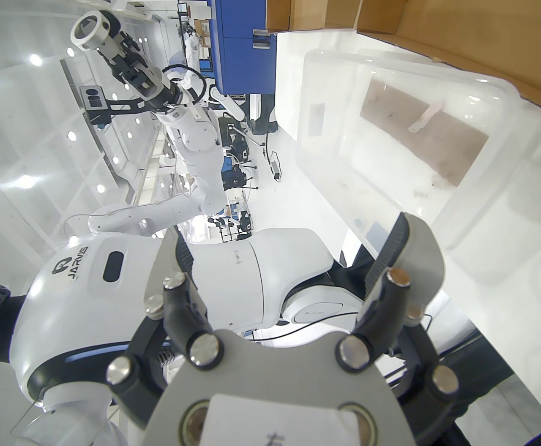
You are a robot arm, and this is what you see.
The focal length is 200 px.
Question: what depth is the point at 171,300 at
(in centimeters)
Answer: 7 cm

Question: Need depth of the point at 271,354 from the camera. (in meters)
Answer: 0.06 m

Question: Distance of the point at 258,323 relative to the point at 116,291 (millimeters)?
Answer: 288 mm

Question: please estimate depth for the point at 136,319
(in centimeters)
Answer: 31 cm

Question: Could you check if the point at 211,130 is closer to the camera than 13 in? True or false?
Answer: false

